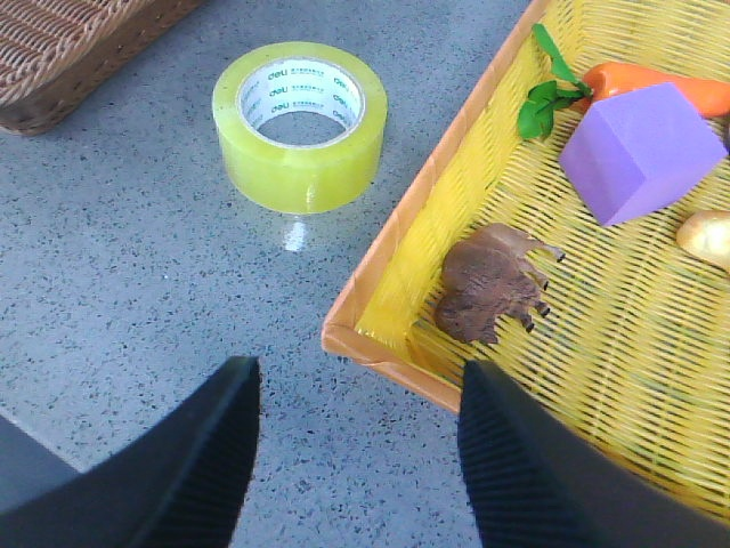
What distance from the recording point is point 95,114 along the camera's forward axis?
0.391 meters

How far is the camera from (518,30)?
36.1 centimetres

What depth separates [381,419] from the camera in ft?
1.000

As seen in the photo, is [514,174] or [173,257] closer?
[173,257]

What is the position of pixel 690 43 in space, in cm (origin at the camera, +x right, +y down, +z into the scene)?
(25.3, -16.7, 43.6)

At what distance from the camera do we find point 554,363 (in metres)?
0.316

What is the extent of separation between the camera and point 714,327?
1.111 feet

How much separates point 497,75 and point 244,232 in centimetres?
18.3

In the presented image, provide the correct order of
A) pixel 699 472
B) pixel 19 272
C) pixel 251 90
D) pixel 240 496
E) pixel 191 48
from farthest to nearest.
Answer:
1. pixel 191 48
2. pixel 251 90
3. pixel 19 272
4. pixel 699 472
5. pixel 240 496

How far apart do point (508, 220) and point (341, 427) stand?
169 millimetres

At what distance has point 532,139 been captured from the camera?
40.2cm

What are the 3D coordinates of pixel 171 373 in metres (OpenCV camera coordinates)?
(-0.104, 0.062, 0.311)

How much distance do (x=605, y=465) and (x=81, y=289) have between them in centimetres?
32.0

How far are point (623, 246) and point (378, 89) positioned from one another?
0.615 ft

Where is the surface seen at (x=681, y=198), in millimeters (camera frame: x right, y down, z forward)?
(219, -43, 387)

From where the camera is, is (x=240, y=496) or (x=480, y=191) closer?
(x=240, y=496)

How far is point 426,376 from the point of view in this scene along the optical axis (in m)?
0.245

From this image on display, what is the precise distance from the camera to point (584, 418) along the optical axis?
0.302m

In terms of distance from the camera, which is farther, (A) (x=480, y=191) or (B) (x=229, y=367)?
(A) (x=480, y=191)

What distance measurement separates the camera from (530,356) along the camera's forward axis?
0.316 m

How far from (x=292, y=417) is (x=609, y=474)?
24.5 cm

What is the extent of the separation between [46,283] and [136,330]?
62 millimetres

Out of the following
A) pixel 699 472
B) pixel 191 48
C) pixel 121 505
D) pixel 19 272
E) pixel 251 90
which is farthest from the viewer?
pixel 191 48
